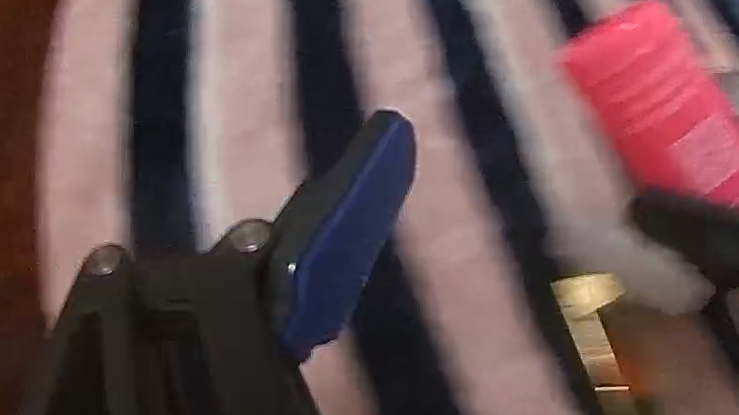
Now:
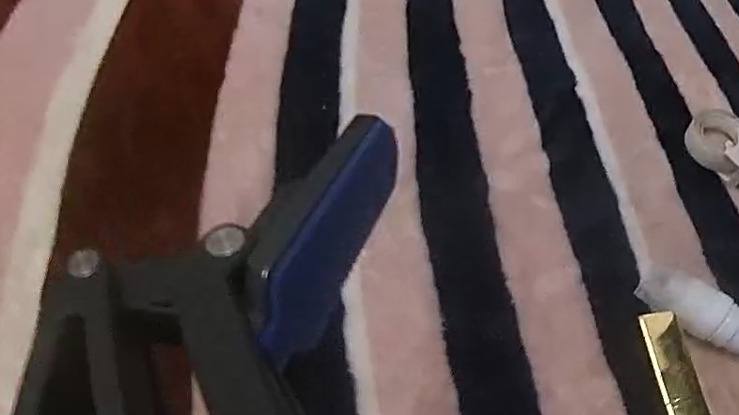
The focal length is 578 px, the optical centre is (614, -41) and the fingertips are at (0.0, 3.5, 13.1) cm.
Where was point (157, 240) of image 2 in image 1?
out of view
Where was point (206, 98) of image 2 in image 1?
[44, 27]
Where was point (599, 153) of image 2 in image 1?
[507, 77]
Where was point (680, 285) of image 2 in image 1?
[606, 237]
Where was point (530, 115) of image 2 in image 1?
[427, 32]
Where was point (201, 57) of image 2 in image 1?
out of view
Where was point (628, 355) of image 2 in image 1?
[560, 326]
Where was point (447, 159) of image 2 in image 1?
[331, 90]
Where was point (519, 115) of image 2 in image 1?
[413, 33]
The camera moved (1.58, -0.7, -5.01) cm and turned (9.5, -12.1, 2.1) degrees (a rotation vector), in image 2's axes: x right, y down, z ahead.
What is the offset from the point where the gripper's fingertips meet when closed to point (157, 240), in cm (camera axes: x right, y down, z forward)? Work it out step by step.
Same point in image 1: out of view, so can't triangulate
Estimated depth: about 16.0 cm
Right of the camera: about -18.9 cm
Down from the camera: about 11.6 cm
Offset = (right, down, depth) - fingertips = (-18.9, 11.6, 16.0) - (0.0, 3.5, 13.1) = (-18.9, 8.1, 2.9) cm
If I closed now, would that point be between the fingertips? no
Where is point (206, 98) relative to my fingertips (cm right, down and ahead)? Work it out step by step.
Same point in image 1: (44, 27)
Lens distortion: too large to triangulate
Estimated depth: about 22.9 cm
Right of the camera: about -20.3 cm
Down from the camera: about 6.9 cm
Offset = (right, down, depth) - fingertips = (-20.3, 6.9, 22.9) - (0.0, 3.5, 13.1) = (-20.3, 3.4, 9.8) cm
If I closed now, would that point be between the fingertips? no
